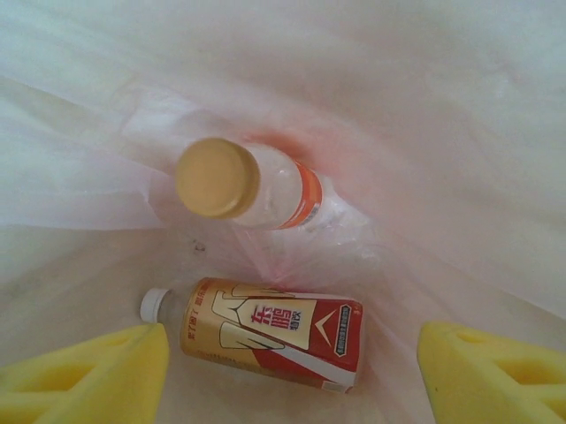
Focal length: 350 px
Q: distance between the surface at column 446, row 190 and the surface at column 476, row 62 in cm? 12 cm
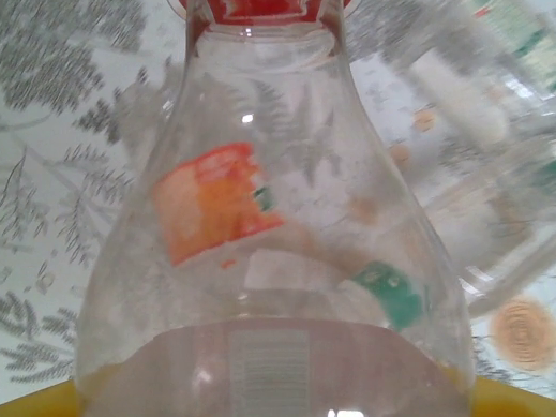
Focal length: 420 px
Q: distance between the surface at column 78, row 262 and the surface at column 53, row 200 in cm? 4 cm
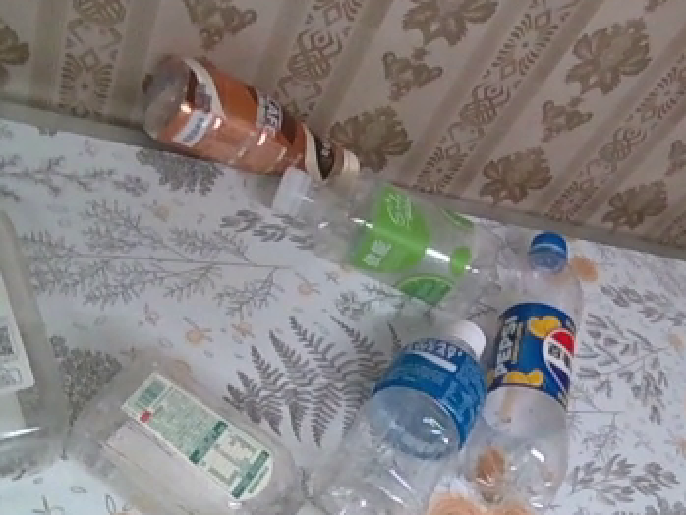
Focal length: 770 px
Q: distance between the surface at column 451, row 468 and the surface at column 223, row 396 in cm? 15 cm
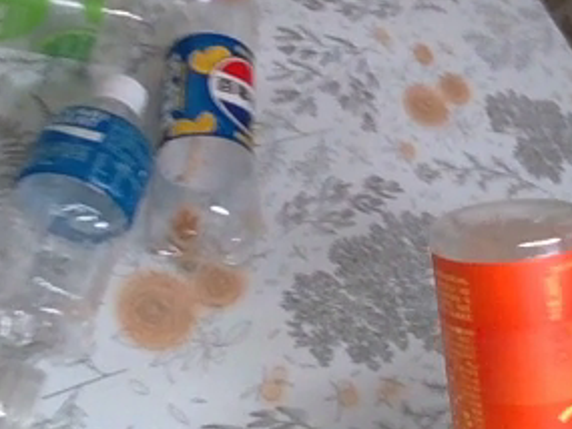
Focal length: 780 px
Q: distance between the surface at column 167, row 321 and the surface at column 388, row 199 in cm? 19 cm
